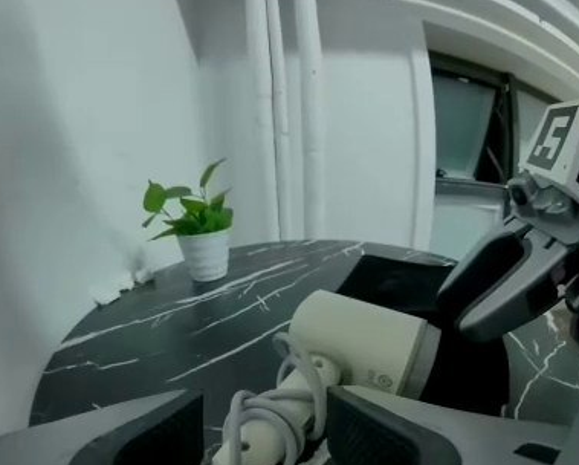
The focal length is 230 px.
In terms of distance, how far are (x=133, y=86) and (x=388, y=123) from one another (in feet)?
3.303

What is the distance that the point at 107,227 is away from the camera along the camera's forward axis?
1.248ft

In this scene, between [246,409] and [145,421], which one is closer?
[145,421]

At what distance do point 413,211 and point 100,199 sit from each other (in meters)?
1.230

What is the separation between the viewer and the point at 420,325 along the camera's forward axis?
0.482 ft

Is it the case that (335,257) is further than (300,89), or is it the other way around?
(300,89)

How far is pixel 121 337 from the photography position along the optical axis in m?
0.239

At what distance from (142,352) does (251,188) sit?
79.0 cm

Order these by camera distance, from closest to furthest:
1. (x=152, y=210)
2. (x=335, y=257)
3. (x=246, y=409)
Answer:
1. (x=246, y=409)
2. (x=152, y=210)
3. (x=335, y=257)

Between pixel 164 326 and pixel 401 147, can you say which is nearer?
pixel 164 326

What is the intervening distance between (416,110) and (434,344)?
122.0 cm

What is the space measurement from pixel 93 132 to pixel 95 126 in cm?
1.5

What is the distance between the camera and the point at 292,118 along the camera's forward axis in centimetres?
84.8

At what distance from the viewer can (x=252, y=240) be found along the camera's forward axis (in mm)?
987

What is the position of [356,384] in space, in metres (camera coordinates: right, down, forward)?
(0.052, 0.108, 0.143)

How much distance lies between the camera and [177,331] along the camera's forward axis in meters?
0.260

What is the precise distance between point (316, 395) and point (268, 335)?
0.143 metres

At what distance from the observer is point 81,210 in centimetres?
31.6

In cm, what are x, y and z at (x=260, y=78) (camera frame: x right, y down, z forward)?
(-9.2, -56.4, 79.1)

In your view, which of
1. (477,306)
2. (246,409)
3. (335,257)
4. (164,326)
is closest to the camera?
(246,409)

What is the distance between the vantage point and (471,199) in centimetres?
142.2

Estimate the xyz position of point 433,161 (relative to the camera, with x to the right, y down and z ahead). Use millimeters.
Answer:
(702, -366, 1070)

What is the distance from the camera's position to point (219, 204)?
16.98 inches
